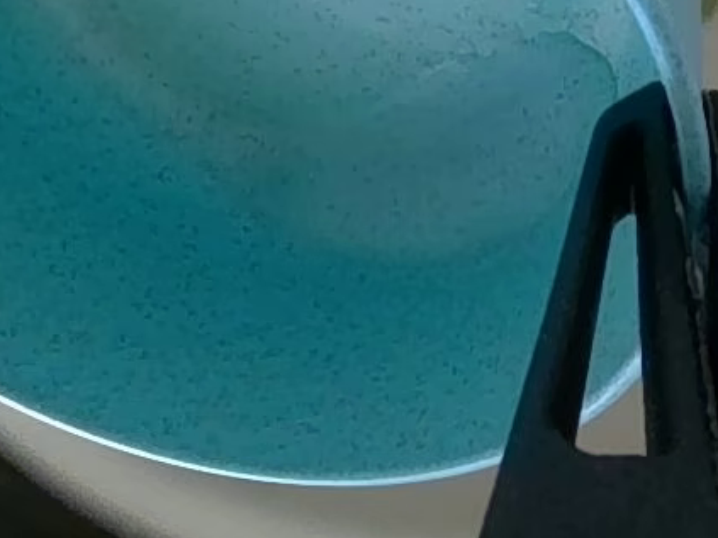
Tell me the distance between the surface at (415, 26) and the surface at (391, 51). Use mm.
6 mm
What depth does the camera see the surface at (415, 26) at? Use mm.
167 mm
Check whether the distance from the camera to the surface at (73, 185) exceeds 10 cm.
yes
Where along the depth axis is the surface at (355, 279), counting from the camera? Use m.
0.176 m
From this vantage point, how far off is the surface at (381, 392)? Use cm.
16.4 cm
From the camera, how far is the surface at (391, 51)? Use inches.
6.7 in
